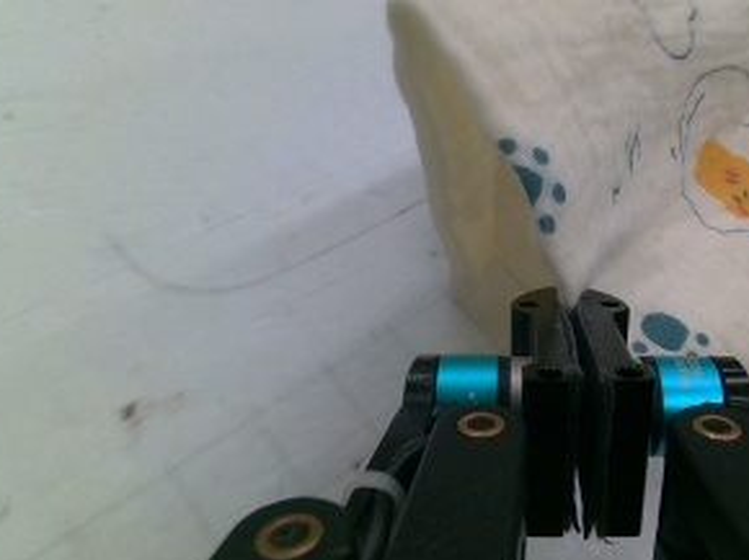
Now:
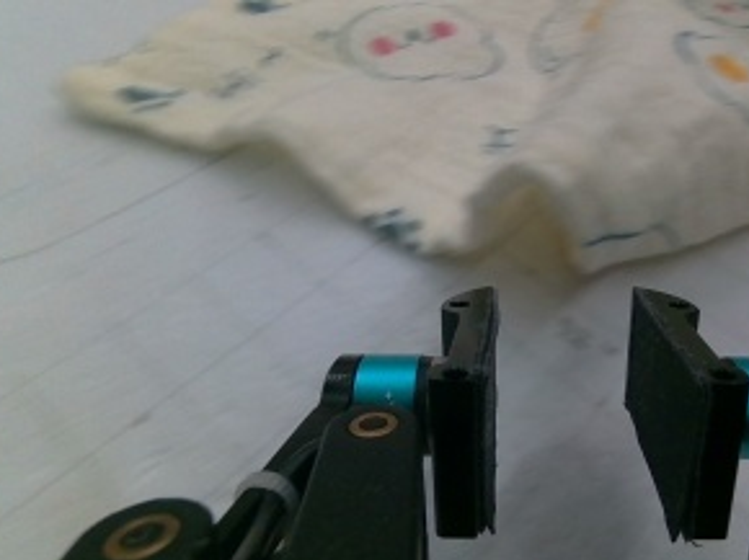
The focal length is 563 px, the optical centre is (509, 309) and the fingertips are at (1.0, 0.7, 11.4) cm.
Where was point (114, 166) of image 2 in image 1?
[320, 203]
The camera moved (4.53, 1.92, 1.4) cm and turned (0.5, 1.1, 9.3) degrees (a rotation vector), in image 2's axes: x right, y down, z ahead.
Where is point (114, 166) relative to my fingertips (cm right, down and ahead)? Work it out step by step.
Match in image 1: (320, 203)
Lens distortion: small
With the camera's turn undone = (320, 203) rotated by (-0.5, -1.1, -9.3) degrees = (294, 240)
Disparity in x = 294 − 114 = 180 px
Pixels from centre = 294 − 509 = -215 px
Depth = (focal length × move right − pixels from centre × move ahead) ÷ disparity = (563 × 4.53 − (-215) × 1.4) ÷ 180 = (2550.39 − (-301)) ÷ 180 = 2851.39 ÷ 180 = 15.8 cm
Right of the camera = (x − centre x) × depth ÷ focal length = (114 − 509) × 15.8 ÷ 563 = -11.1 cm
Down from the camera = (y − centre y) × depth ÷ focal length = (166 − 309) × 15.8 ÷ 563 = -4.0 cm
Offset = (right, down, depth) − fingertips = (-11.1, -4.0, 15.8) − (1.0, 0.7, 11.4) = (-12.1, -4.7, 4.4) cm
If I closed now, would that point be between the fingertips? no
